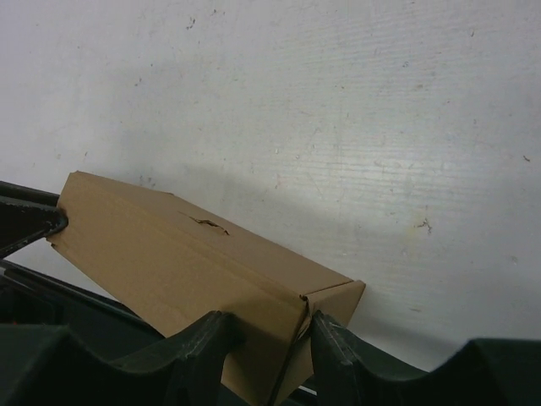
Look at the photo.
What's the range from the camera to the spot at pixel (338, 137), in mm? That's 215 millimetres.
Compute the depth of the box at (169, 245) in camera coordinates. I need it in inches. Approximately 6 inches.
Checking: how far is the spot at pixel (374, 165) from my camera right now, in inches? It's roughly 8 inches from the lens.
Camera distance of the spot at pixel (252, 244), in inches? 8 inches from the camera.
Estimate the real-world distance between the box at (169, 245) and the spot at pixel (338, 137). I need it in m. Straight line: 0.12 metres.
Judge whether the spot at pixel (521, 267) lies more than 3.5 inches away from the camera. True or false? true
